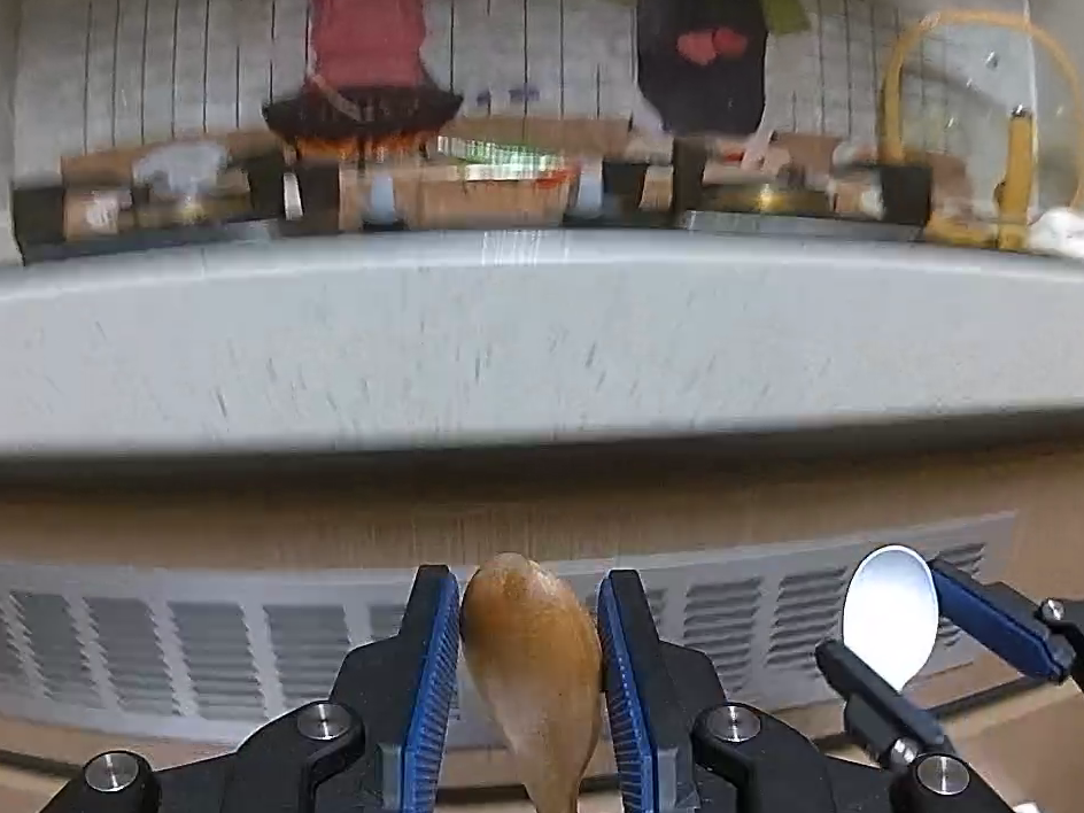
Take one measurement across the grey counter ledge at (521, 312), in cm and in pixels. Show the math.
Actual size ≈ 6.1 cm
Endpoints: (521, 233), (521, 448)
Size in the image = 448 − 233 = 215 px
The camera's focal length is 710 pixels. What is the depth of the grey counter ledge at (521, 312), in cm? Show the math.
Depth = focal length × actual size / size in the image = 710 × 6.1 / 215 = 20.1 cm
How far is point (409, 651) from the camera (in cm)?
9.1
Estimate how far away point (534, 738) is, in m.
0.106
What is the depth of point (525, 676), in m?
0.107
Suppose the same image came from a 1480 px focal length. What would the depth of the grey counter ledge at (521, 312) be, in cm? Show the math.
Depth = focal length × actual size / size in the image = 1480 × 6.1 / 215 = 42.0 cm
